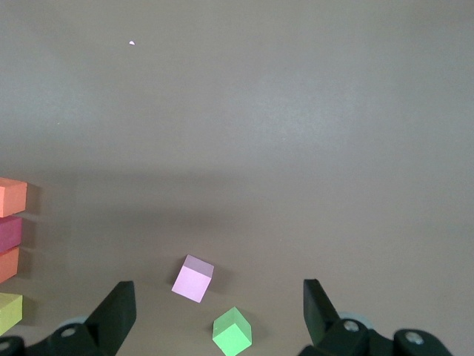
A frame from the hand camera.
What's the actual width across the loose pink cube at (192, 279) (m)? Roughly 0.064 meters.
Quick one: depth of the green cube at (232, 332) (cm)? Roughly 58.7 centimeters.
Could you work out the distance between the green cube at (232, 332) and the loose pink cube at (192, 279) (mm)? Roughly 140 millimeters.
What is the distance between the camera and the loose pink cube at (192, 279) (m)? Roughly 0.571 meters.
